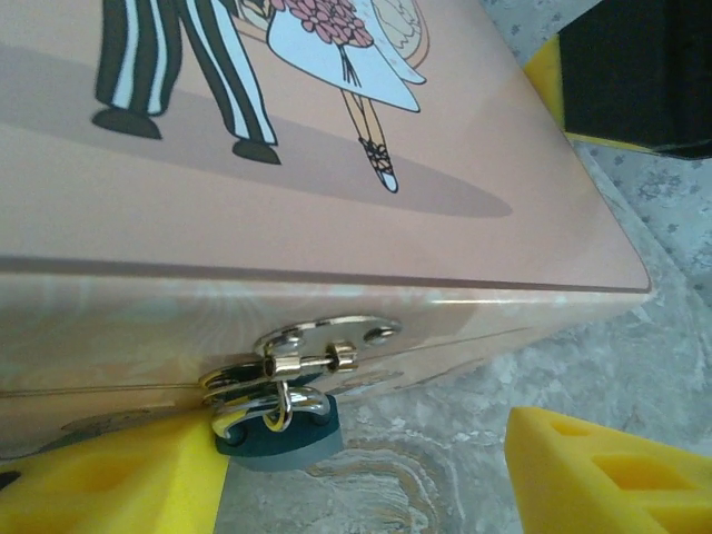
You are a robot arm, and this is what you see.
> From this vantage point, how far off is the hasp at (324, 339)? Reply in plain English.
The photo places the hasp at (324, 339) at a depth of 0.071 m.
> How far into the scene is the padlock at (279, 439), counting from the camera? Reply in plain English.
The camera is separated from the padlock at (279, 439) by 0.085 m.
> Which sits closer to the camera, the spot at (587, 130) or the spot at (150, 461), in this frame? Reply in plain English.
Between the spot at (587, 130) and the spot at (150, 461), the lens is nearest to the spot at (150, 461).
> I want to know how far the spot at (556, 506) is from the hasp at (324, 339). Reply in plain English.
Straight-line distance, the spot at (556, 506) to the hasp at (324, 339): 0.047 m.
